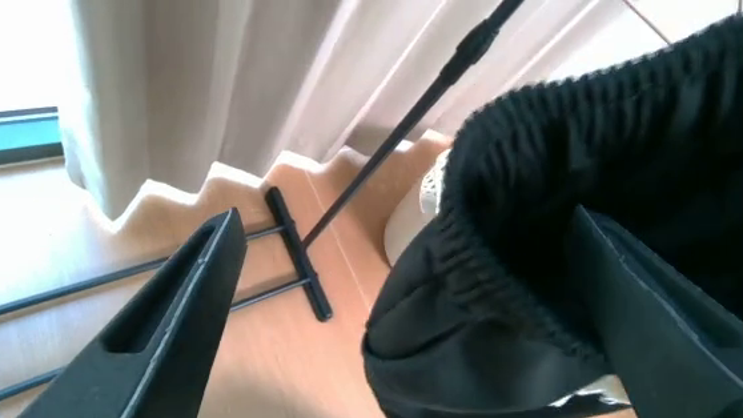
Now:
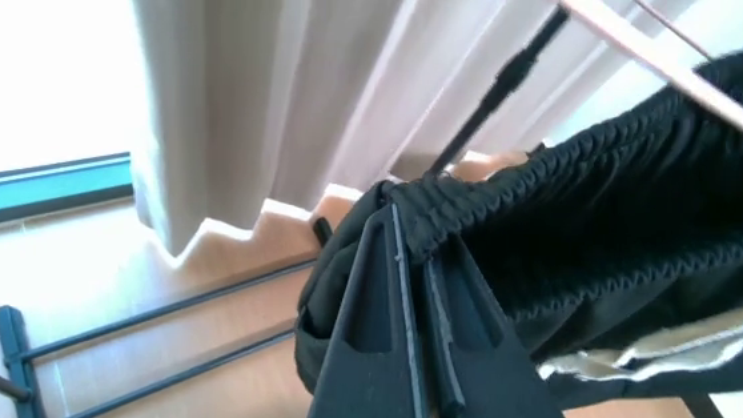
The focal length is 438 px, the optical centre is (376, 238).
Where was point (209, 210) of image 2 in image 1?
[151, 172]
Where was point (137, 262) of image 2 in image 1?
[70, 228]
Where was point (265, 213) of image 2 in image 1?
[213, 178]
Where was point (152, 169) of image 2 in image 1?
[85, 125]
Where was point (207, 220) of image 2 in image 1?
[148, 182]
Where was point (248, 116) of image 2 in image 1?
[193, 74]
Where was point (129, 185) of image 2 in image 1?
[58, 144]
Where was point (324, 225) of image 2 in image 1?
[276, 195]
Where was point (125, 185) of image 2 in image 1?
[54, 144]
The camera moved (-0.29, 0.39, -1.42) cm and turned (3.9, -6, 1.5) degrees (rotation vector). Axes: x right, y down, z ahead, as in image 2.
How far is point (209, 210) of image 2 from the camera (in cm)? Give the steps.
Same point in image 1: (151, 172)
Lens distortion: small
With the camera's turn undone = (151, 172) rotated by (-3.9, 6, -1.5) degrees = (206, 210)
Disparity in x = 206 - 209 = -3 px, too small to triangulate
Depth ≈ 111.4 cm
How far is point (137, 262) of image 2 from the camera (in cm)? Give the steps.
Same point in image 1: (70, 228)
Lens distortion: small
With the camera's turn undone = (70, 228) rotated by (-3.9, 6, -1.5) degrees = (134, 264)
Disparity in x = 134 - 137 = -3 px, too small to triangulate
Depth ≈ 106.3 cm
